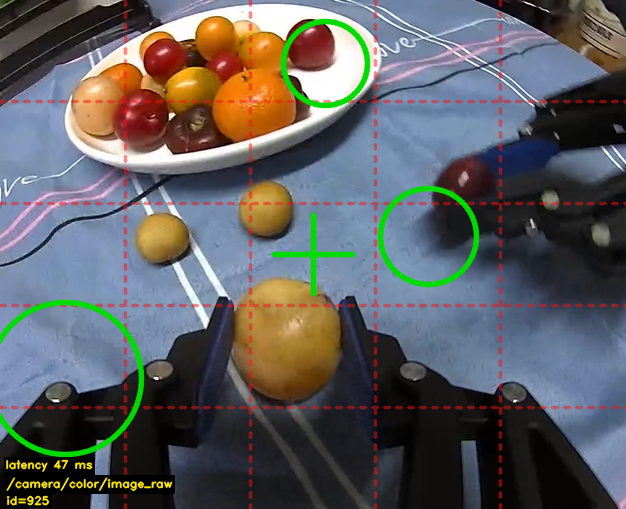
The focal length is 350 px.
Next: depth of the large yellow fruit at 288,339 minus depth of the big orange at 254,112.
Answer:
-5.2 cm
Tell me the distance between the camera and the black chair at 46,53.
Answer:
29.6 cm
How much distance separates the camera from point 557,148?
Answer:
12.7 cm
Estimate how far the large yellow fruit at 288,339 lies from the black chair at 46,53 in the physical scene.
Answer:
48.4 cm
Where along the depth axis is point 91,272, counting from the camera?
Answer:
16.0 cm
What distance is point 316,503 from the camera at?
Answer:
10.4 cm
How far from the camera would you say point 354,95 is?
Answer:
18.3 cm
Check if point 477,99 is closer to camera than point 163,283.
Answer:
No
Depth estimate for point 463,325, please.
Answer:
14.4 cm
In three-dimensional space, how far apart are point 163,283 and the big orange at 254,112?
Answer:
9.7 cm
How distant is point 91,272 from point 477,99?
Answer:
29.6 cm
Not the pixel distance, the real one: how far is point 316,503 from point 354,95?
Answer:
20.1 cm
